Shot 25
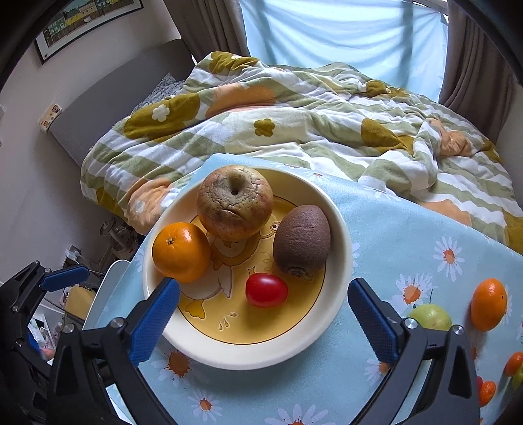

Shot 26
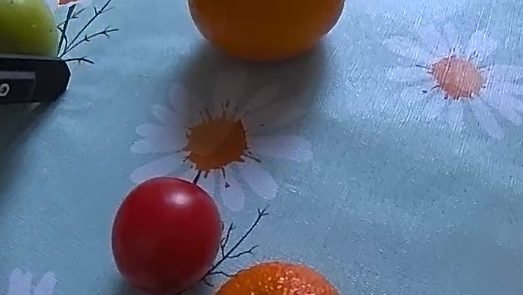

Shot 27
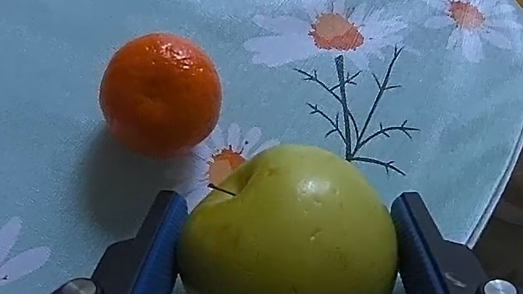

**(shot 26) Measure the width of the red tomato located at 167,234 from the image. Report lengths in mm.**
30

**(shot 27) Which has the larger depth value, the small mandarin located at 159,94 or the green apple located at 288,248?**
small mandarin

